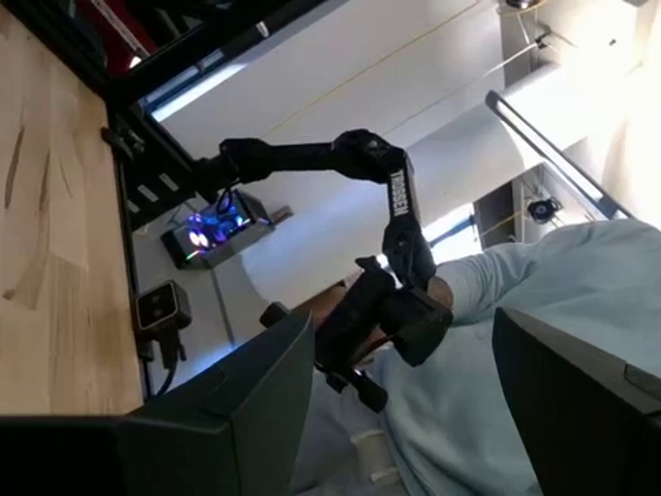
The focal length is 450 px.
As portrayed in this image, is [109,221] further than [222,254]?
No

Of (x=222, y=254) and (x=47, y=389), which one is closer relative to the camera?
(x=47, y=389)

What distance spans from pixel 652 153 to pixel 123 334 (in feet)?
11.318

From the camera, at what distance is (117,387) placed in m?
0.391

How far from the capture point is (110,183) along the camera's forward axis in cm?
58.2

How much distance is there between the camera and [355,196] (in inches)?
138.61

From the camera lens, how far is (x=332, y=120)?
10.715ft

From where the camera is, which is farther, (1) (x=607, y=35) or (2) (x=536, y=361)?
(1) (x=607, y=35)

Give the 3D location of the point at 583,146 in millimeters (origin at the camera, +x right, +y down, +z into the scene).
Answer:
(1971, -790, 3365)

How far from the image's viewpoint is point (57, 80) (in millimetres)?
605

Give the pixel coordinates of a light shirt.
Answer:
(605, 318)

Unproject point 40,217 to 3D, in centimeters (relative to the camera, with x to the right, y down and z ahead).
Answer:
(-26.8, -2.9, 42.4)

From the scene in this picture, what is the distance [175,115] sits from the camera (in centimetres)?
301.4

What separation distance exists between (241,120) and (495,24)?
1968 millimetres

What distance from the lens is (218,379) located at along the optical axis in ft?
0.225

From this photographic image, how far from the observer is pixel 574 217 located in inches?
145.38

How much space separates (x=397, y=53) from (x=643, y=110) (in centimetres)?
167.6

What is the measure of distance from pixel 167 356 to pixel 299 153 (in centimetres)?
49.3
